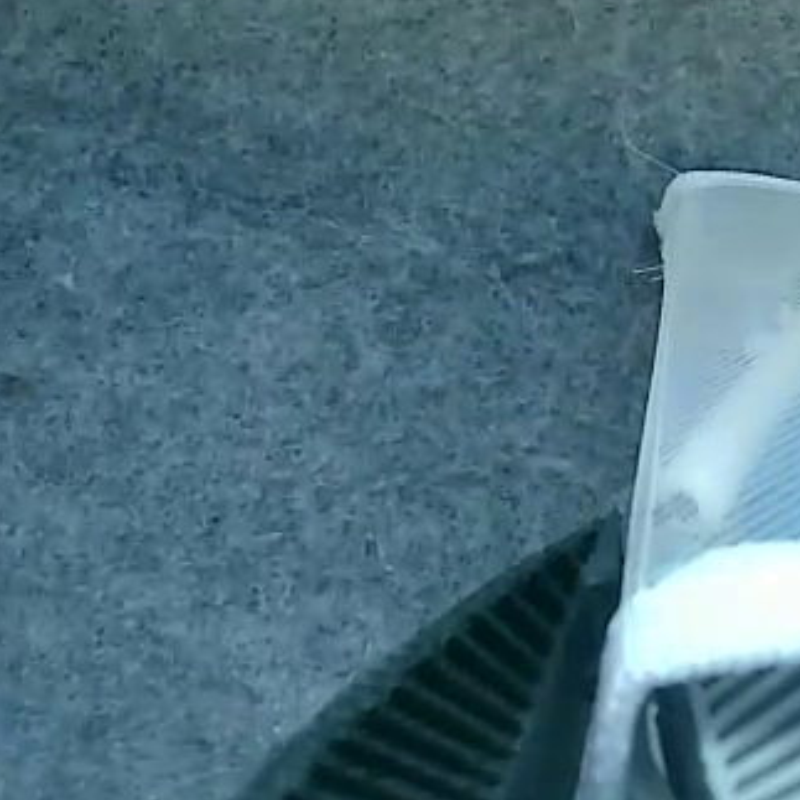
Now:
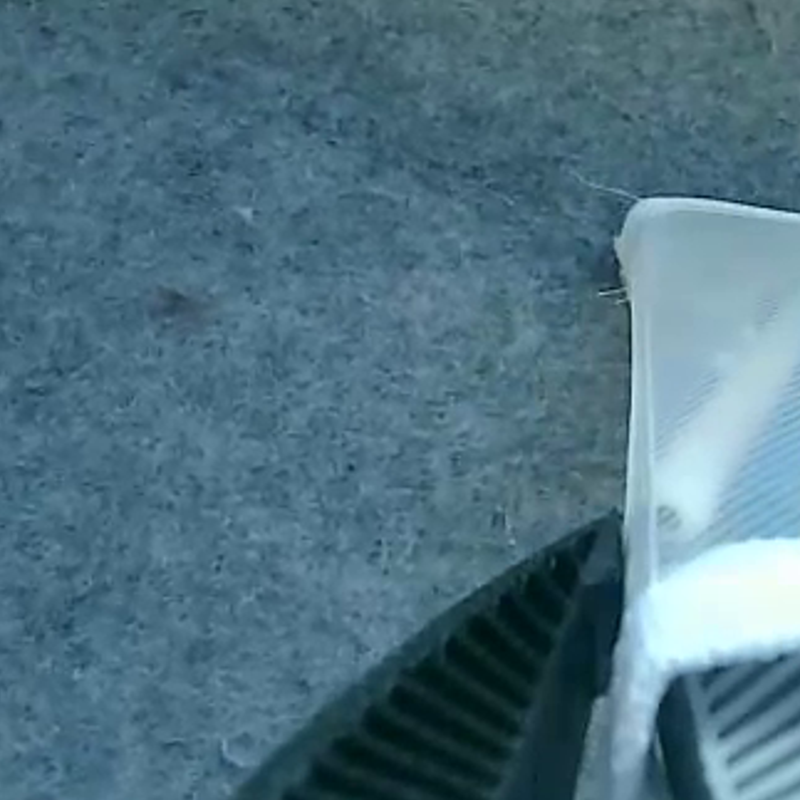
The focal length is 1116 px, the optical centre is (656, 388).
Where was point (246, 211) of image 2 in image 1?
[66, 278]
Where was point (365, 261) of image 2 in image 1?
[196, 309]
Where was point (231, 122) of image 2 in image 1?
[37, 189]
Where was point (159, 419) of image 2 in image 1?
[15, 504]
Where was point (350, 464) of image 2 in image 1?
[214, 516]
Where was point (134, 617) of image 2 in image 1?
[23, 705]
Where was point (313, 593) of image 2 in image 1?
[197, 651]
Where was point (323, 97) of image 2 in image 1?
[127, 149]
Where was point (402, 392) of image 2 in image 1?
[254, 437]
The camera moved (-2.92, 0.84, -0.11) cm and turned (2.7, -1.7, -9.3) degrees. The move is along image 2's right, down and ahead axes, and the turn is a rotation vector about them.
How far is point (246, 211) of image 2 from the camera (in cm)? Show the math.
In image 1: (66, 278)
Lens distortion: small
Corrected for the turn = (66, 278) rotated by (-2.7, 1.7, 9.3) degrees = (131, 243)
Shift in x = 131 - 246 = -115 px
Pixels from centre = 131 - 656 = -525 px
Depth = (focal length × move right - pixels from centre × move ahead) / shift = (1116 × (-2.92) - (-525) × (-0.11)) / (-115) = (-3258.72 - 57.75) / (-115) = -3316.47 / (-115) = 28.8 cm
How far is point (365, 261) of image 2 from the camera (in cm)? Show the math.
In image 1: (196, 309)
Lens distortion: small
Corrected for the turn = (196, 309) rotated by (-2.7, 1.7, 9.3) degrees = (250, 293)
Shift in x = 250 - 365 = -115 px
Pixels from centre = 250 - 656 = -406 px
Depth = (focal length × move right - pixels from centre × move ahead) / shift = (1116 × (-2.92) - (-406) × (-0.11)) / (-115) = (-3258.72 - 44.66) / (-115) = -3303.38 / (-115) = 28.7 cm
